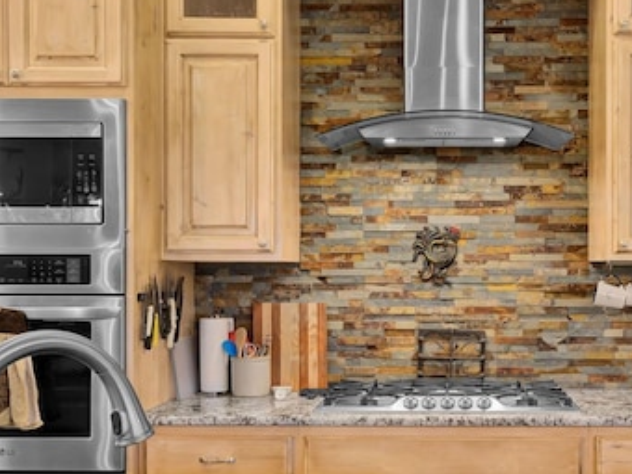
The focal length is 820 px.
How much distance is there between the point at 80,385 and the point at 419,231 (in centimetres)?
147

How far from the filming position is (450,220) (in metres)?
3.41

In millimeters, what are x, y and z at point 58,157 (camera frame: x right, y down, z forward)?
(-850, -260, 2827)

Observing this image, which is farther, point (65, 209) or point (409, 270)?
point (409, 270)

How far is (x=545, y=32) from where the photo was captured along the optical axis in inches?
134

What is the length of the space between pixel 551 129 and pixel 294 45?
109 centimetres

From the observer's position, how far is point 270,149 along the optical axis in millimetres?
3061

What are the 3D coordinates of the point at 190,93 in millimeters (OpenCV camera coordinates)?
(-456, -522, 3105)

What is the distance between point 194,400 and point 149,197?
77cm

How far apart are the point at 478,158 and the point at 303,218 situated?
2.54 feet

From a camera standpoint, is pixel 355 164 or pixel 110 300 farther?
pixel 355 164

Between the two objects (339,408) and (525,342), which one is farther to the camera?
(525,342)

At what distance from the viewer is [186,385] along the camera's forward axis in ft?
10.6

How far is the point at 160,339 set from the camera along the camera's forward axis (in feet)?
9.82

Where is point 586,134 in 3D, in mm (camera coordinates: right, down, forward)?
(1127, -426, 3362)

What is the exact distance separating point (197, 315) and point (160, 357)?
1.42 ft

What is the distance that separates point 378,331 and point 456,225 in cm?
55

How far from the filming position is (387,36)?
3.48m

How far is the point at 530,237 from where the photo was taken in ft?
11.0

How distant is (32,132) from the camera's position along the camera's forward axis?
2.84m

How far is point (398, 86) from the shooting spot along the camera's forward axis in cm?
347
